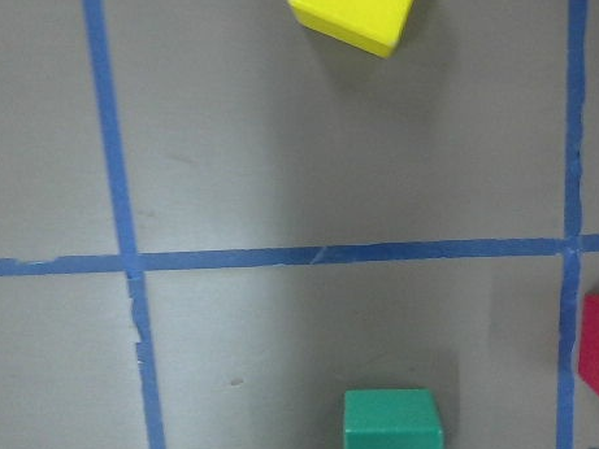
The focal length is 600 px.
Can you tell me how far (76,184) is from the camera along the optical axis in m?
0.336

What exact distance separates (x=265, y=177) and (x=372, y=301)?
0.296ft

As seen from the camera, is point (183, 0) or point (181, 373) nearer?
point (183, 0)

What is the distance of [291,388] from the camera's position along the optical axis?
0.345 m

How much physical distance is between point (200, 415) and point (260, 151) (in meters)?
0.158

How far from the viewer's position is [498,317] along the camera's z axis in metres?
0.329

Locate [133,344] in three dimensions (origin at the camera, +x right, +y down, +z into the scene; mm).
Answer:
(-94, 68, 349)

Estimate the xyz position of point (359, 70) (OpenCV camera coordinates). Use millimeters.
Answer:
(31, -79, 313)

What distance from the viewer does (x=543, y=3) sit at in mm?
300

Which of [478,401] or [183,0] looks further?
[478,401]

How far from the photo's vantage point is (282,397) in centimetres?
34.7

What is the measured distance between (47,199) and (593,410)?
1.080ft

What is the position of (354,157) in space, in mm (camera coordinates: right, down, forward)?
(29, -36, 321)

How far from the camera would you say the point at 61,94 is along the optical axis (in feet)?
1.078

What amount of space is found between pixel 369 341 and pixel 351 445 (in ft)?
0.204

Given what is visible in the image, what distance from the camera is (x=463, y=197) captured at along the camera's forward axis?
12.57 inches

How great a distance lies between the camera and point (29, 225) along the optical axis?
342 mm

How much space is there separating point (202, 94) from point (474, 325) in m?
0.194

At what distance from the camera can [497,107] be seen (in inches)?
12.21

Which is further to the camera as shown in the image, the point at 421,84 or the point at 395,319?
the point at 395,319

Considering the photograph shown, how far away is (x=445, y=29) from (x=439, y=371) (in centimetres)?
18.6
